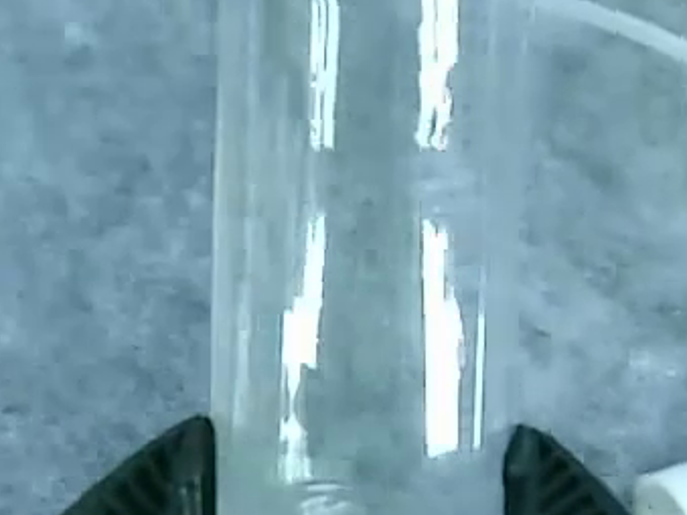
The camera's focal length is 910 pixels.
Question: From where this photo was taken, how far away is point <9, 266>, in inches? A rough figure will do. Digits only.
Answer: 6

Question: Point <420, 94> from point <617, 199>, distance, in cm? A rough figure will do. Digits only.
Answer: 4

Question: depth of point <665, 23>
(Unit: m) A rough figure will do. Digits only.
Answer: 0.16

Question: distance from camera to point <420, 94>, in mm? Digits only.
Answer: 142

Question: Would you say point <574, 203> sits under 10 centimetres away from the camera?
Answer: no

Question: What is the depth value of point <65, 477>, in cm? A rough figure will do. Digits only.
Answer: 15

